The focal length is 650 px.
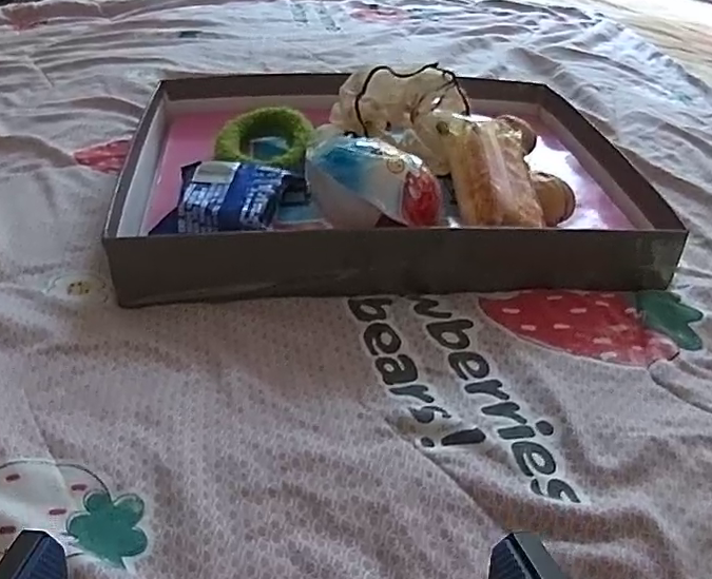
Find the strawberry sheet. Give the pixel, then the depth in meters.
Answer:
(190, 445), 0.220 meters

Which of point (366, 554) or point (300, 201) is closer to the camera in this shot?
point (366, 554)

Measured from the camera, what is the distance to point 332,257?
30.1 cm

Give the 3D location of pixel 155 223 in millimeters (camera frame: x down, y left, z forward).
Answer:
(-38, 110, 348)

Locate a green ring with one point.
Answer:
(261,127)

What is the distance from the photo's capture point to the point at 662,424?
0.236 meters

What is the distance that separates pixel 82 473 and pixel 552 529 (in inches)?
6.27

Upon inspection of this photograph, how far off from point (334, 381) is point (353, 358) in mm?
18

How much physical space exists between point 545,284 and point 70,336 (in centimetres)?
23.1

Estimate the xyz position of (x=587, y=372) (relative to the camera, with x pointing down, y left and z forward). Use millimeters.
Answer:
(34, -100, 268)

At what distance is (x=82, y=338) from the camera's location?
266mm

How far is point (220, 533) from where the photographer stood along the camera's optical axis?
0.623ft

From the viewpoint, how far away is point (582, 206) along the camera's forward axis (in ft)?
1.286

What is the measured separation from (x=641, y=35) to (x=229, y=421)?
97.1 cm

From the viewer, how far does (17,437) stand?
0.211 meters

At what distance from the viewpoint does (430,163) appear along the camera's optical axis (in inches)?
13.97

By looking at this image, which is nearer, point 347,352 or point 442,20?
point 347,352

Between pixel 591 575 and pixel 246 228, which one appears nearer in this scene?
pixel 591 575

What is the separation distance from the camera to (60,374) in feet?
0.803
